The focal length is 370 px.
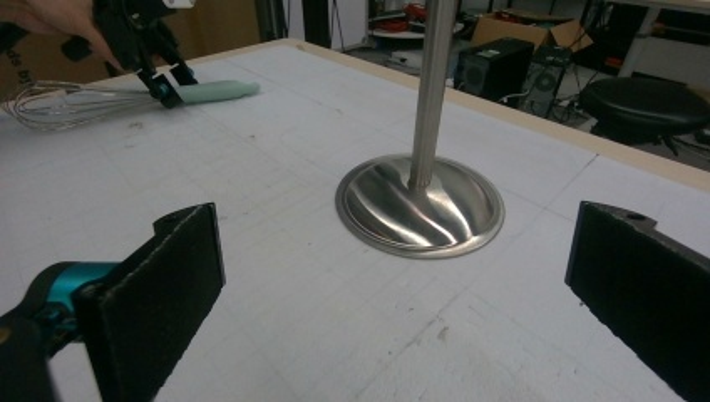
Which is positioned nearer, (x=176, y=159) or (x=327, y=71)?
(x=176, y=159)

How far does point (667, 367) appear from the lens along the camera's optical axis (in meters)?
0.069

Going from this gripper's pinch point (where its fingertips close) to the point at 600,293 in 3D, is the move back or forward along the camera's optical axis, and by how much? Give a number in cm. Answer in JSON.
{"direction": "back", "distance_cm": 2.8}

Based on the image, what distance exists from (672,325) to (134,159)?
43.5 centimetres

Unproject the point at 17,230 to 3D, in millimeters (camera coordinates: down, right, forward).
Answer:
(25, -278, 299)

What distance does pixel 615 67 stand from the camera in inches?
96.10

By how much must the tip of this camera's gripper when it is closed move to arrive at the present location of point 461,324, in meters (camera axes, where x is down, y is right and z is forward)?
(0.070, 0.057, 0.113)

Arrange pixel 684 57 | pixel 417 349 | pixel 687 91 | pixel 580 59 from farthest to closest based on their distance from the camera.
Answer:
pixel 580 59, pixel 684 57, pixel 687 91, pixel 417 349

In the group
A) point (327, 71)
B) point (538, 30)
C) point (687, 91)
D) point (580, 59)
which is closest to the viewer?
point (327, 71)

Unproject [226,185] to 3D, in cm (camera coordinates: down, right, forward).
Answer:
(-1.5, -12.2, 34.7)

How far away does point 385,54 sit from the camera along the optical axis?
280.2 centimetres

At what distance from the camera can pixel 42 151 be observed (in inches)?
15.77

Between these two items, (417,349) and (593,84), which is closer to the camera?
(417,349)

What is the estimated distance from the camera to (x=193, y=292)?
0.260 feet

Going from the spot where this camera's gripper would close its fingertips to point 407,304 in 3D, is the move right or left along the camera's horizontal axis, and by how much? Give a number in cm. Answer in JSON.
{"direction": "right", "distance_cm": 2.6}

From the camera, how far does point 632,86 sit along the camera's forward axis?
109.0cm

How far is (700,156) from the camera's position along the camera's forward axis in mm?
1436

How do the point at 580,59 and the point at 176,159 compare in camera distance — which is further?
the point at 580,59

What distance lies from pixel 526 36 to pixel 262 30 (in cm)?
165.0

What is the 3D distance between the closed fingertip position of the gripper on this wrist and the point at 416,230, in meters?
0.177

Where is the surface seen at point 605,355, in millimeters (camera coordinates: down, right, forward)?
(89, 144, 207)

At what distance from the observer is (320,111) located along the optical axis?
47.5 centimetres

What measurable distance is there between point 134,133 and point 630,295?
492 millimetres

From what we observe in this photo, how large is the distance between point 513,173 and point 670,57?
1.763 meters

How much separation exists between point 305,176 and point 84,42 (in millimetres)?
319

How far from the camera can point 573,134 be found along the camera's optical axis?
420 millimetres

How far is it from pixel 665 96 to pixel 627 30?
5.760 ft
